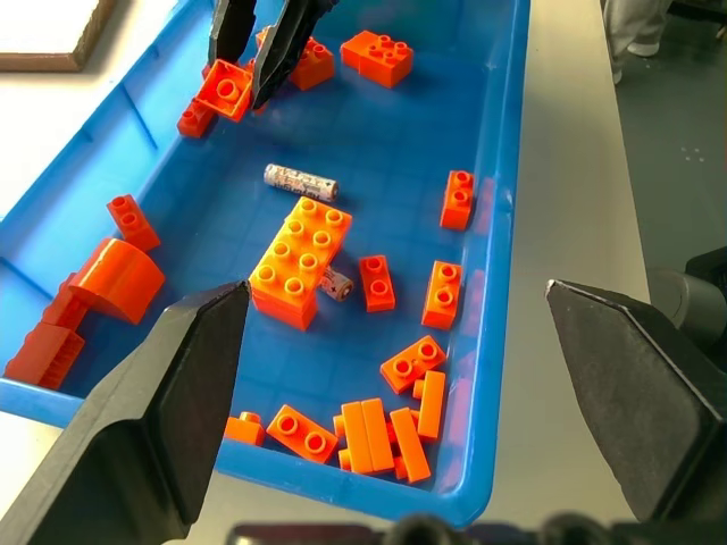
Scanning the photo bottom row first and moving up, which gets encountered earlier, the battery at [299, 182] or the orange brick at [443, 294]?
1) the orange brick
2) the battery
1
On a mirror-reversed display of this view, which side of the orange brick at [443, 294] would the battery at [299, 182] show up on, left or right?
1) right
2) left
1
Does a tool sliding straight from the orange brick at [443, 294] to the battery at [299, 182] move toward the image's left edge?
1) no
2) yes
2
